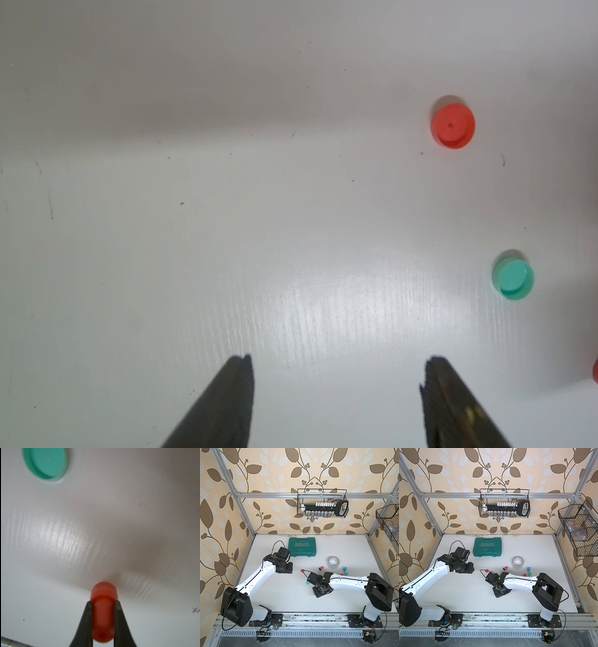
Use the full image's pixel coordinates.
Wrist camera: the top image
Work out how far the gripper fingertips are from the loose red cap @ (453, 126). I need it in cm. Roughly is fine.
approx 16 centimetres

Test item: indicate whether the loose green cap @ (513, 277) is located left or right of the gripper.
Right, I think.

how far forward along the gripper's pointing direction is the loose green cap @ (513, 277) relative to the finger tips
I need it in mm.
Roughly 121 millimetres ahead of the tips.

